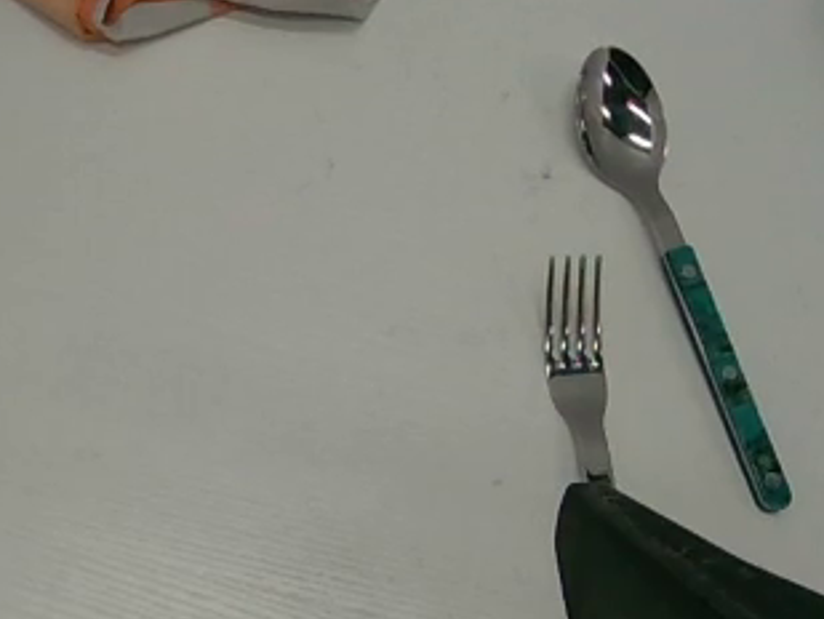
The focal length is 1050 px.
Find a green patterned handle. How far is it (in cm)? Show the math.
Location: (729, 380)
Endpoints: (673, 248), (778, 508)
Size in the image = sqrt((778 - 673)^2 + (508 - 248)^2) = 280 px
Actual size: about 11.2 cm
Distance from the camera = focal length * actual size / size in the image = 1050 * 11.2 / 280 = 42.0 cm
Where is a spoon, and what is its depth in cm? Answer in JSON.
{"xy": [622, 118], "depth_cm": 44.2}
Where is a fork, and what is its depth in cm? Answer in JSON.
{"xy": [574, 358], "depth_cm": 42.1}
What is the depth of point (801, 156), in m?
0.460
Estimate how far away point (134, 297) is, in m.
0.427
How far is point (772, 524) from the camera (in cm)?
39.9
